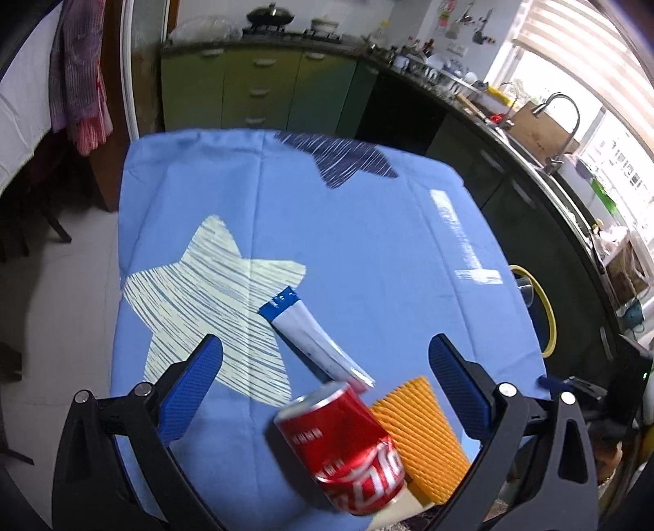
Question: Quick check: how far is the sink located at (523,150) from the blue tablecloth located at (368,245)?
Answer: Just about 1215 millimeters.

Question: which of the spot located at (421,437) and the blue tablecloth located at (368,245) does the camera see from farther away
Answer: The blue tablecloth is further.

Question: Quick one: the surface at (506,230) nearer the lens than the surface at (397,82)? (Y/N)
Answer: Y

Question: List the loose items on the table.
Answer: Red can, orange textured item, white and blue packet

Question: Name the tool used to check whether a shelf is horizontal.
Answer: A spirit level

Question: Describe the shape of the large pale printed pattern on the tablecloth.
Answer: It is a five-pointed star.

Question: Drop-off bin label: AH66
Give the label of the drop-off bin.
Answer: The drop-off bin is labelled AH66.

Question: In terms of depth, which comes first from the camera: the crushed red cola can located at (347,443) or the sink located at (523,150)?
Answer: The crushed red cola can is closest.

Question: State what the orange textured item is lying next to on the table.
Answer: It is lying next to a red drink can.

